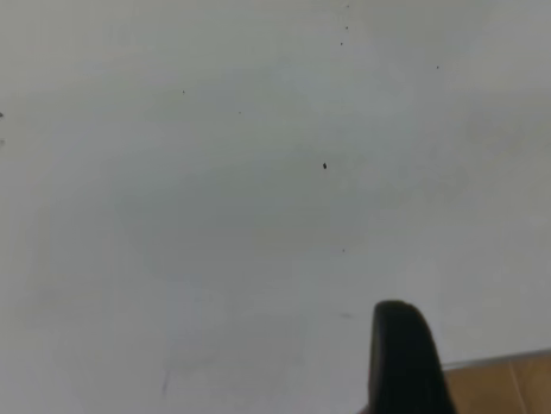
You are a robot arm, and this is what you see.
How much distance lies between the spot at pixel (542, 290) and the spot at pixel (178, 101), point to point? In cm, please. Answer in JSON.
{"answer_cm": 25.1}
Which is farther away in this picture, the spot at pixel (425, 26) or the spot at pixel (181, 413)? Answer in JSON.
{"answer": "spot at pixel (425, 26)"}
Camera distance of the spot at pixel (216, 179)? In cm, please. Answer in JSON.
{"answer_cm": 45.3}
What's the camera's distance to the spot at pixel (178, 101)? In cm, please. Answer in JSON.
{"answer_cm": 47.5}
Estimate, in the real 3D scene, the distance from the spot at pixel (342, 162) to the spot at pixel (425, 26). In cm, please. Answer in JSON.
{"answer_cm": 12.0}
